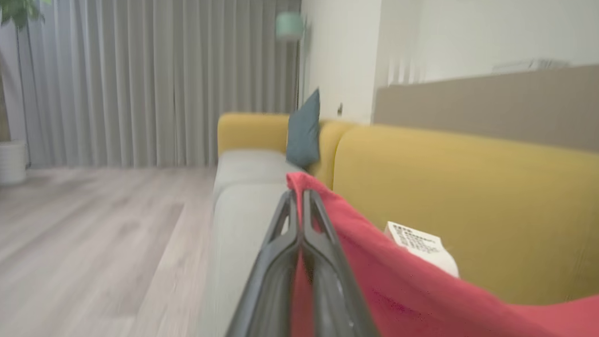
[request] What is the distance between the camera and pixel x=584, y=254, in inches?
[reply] 18in.
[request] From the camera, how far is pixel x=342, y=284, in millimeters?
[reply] 66mm.
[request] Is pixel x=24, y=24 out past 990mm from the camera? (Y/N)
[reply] Y.
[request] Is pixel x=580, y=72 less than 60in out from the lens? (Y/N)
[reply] Y.
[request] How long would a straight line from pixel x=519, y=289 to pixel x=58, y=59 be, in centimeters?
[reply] 402cm.
